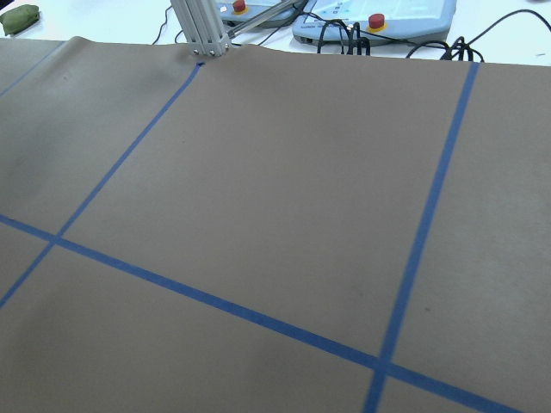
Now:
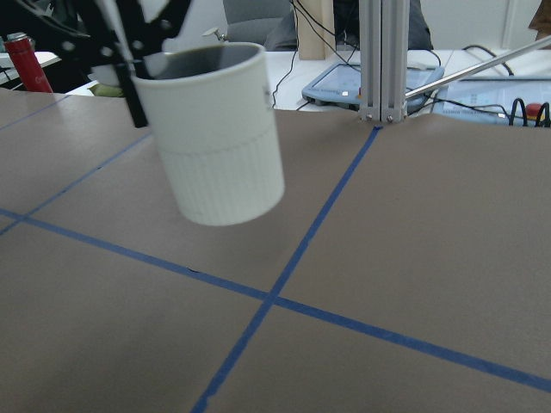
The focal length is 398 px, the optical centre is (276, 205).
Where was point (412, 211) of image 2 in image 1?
[188, 153]
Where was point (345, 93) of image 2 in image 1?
[223, 8]
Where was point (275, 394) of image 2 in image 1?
[30, 312]
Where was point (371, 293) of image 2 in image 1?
[123, 231]
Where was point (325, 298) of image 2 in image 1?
[90, 237]
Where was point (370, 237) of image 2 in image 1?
[145, 181]
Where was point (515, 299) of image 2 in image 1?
[218, 231]
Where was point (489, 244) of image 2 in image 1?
[227, 183]
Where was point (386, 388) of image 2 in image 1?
[100, 304]
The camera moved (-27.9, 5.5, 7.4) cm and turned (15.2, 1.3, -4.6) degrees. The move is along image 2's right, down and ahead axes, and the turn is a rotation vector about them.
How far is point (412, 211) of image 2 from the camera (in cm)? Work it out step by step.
Match in image 1: (188, 153)
Lens distortion: small
Corrected for the turn = (188, 153) rotated by (-15.2, -1.3, 4.6) degrees = (179, 252)
Shift in x = 179 - 412 = -233 px
Pixels from centre = 179 - 276 = -97 px
Depth = (focal length * move right - pixels from centre * move ahead) / shift = (398 * (-27.9) - (-97) * 7.4) / (-233) = (-11104.2 - (-717.8)) / (-233) = -10386.4 / (-233) = 44.6 cm
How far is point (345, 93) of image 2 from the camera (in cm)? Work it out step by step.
Match in image 1: (223, 8)
Lens distortion: small
Corrected for the turn = (223, 8) rotated by (-15.2, -1.3, 4.6) degrees = (229, 123)
Shift in x = 229 - 345 = -116 px
Pixels from centre = 229 - 276 = -47 px
Depth = (focal length * move right - pixels from centre * move ahead) / shift = (398 * (-27.9) - (-47) * 7.4) / (-116) = (-11104.2 - (-347.8)) / (-116) = -10756.4 / (-116) = 92.7 cm
